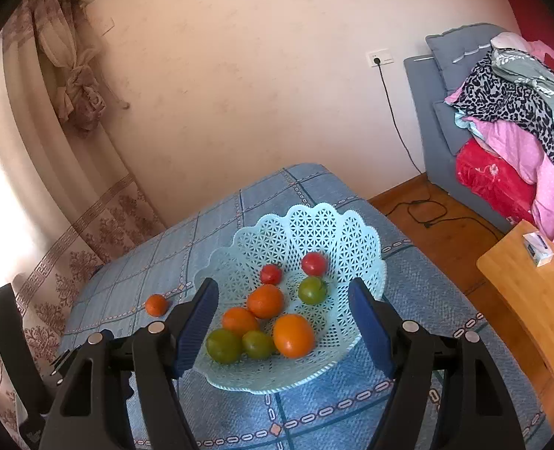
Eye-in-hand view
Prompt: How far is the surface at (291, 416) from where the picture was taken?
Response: Depth: 5.5 in.

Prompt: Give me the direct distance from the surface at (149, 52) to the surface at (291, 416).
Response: Around 54.5 in.

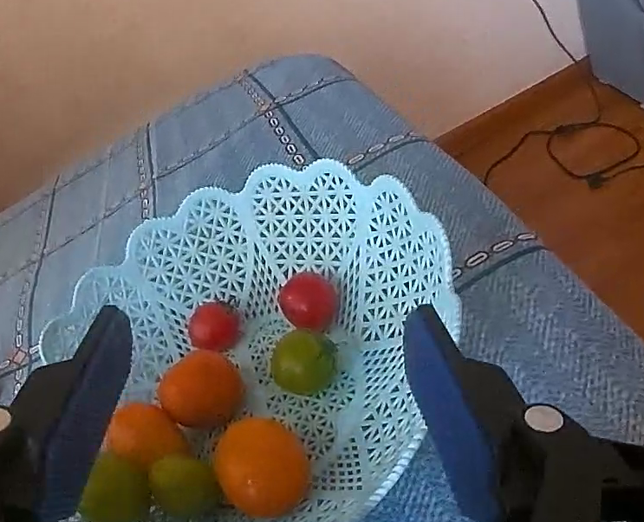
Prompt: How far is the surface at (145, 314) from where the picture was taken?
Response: Depth: 11.5 in.

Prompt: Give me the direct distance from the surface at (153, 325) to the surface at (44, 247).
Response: Around 9.0 in.

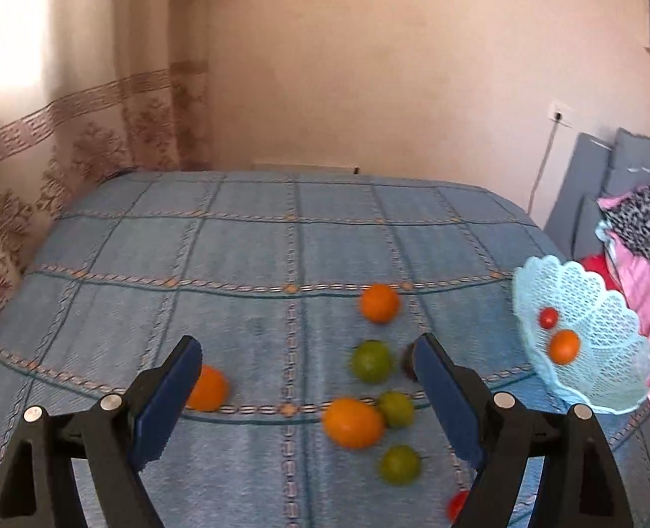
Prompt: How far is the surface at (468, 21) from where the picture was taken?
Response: Depth: 31.1 in.

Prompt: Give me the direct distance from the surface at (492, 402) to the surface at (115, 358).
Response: Around 10.9 in.

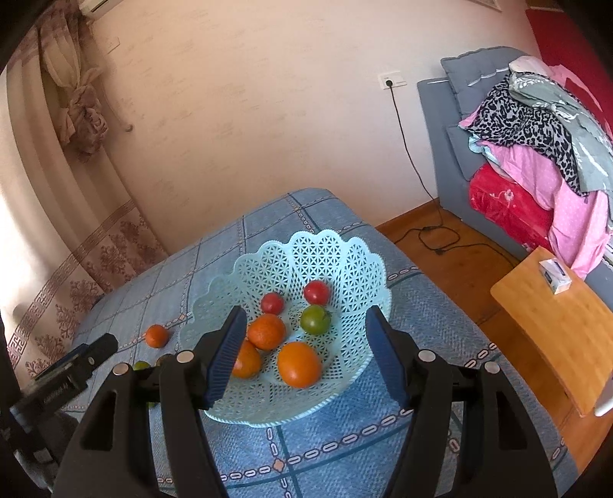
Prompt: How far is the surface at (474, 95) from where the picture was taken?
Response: Depth: 32.8 in.

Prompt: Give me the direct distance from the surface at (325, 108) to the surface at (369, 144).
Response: Around 12.4 in.

